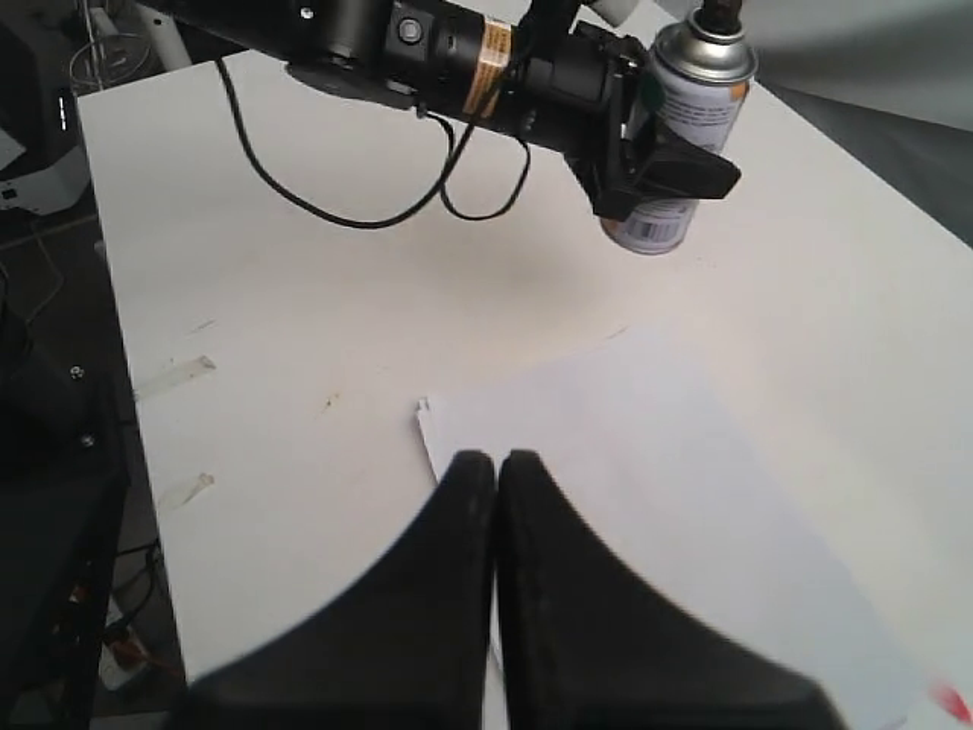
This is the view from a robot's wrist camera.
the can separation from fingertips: 359 mm
